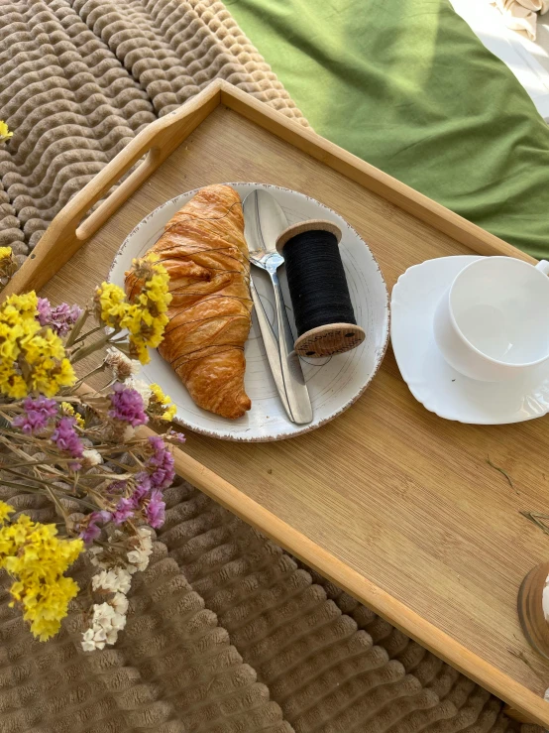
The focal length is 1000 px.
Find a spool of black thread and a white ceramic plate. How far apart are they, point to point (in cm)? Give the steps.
Spool of black thread: at (318, 290), depth ≈ 73.5 cm
White ceramic plate: at (258, 376), depth ≈ 76.2 cm
Difference in the image plane ≈ 7.8 cm
Depth difference = 76.2 − 73.5 = 2.7 cm
Distance = √(difference in the image plane² + depth difference²) = √(7.8² + 2.7²) = 8.3 cm
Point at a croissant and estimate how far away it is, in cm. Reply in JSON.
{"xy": [207, 299], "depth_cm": 74.6}
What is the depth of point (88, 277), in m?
0.79
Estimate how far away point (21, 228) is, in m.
0.88
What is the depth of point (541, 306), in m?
0.75
